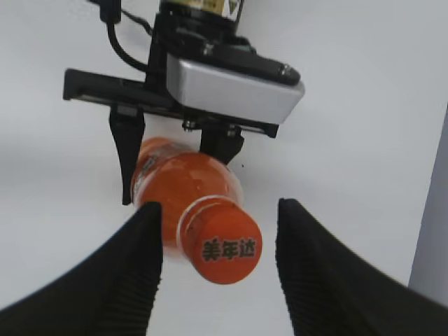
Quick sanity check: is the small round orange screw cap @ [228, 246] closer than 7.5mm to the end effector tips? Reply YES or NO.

NO

